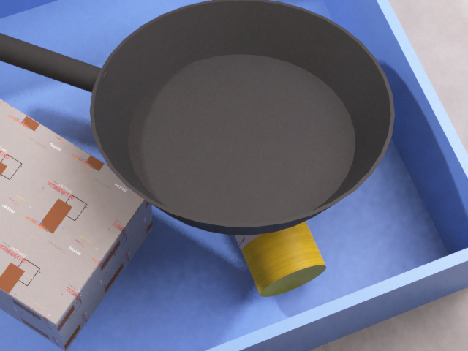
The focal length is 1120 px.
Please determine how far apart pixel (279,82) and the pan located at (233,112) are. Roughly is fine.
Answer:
Estimated: 5cm.
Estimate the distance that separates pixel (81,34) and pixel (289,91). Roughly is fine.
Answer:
approx 22cm
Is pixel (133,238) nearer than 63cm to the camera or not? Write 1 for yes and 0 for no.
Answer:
0
